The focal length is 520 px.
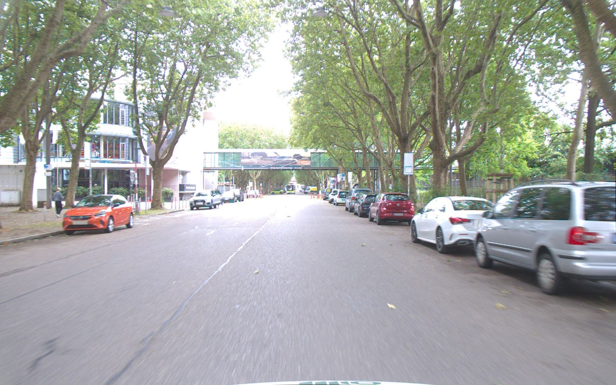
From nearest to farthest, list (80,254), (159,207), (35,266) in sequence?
(35,266) < (80,254) < (159,207)

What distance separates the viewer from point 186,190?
7548cm

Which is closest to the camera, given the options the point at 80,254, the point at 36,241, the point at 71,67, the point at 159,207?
the point at 80,254

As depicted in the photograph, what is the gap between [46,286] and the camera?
855cm

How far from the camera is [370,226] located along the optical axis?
23.1m

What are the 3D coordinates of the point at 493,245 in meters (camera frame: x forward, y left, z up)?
(10.35, -3.62, -1.07)

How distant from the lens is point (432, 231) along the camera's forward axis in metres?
14.4

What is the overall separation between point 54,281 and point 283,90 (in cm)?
3512

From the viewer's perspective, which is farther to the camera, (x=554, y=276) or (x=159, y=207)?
(x=159, y=207)

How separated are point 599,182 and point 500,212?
1933 millimetres

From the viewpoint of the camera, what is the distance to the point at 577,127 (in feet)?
91.0

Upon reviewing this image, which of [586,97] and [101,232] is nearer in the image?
[101,232]

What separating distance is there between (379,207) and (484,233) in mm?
13935

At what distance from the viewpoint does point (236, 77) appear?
4115 cm

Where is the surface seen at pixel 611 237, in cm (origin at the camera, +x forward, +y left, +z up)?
(744, -429, -66)

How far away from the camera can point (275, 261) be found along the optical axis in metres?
11.2

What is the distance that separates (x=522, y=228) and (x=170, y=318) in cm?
617

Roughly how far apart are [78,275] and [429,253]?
820 centimetres

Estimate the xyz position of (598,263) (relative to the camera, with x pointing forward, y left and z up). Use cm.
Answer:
(745, -411, -101)

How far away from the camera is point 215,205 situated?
45005mm

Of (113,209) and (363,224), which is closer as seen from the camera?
(113,209)

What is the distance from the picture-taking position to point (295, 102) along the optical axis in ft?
168

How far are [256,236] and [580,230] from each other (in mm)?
11329
